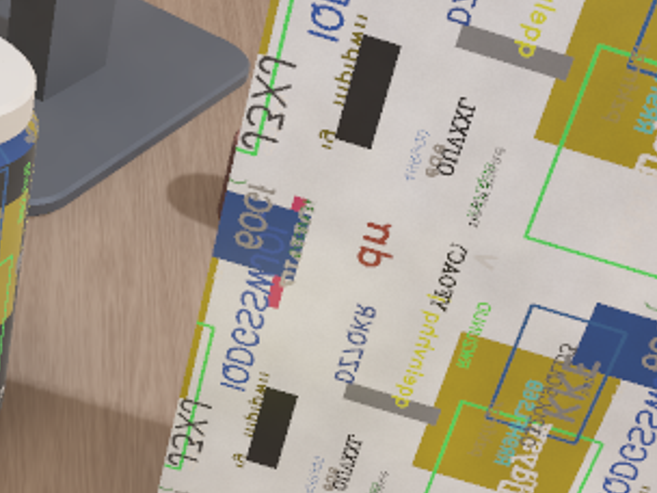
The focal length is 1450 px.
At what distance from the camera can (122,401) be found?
59.5 centimetres

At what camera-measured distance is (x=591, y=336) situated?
46.1 cm

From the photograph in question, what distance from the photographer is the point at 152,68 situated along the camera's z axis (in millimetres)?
797

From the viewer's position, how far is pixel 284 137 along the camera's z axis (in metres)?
0.441

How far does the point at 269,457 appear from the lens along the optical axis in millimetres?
513

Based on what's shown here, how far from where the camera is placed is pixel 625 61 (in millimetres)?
408

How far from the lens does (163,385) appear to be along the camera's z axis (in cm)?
60.8
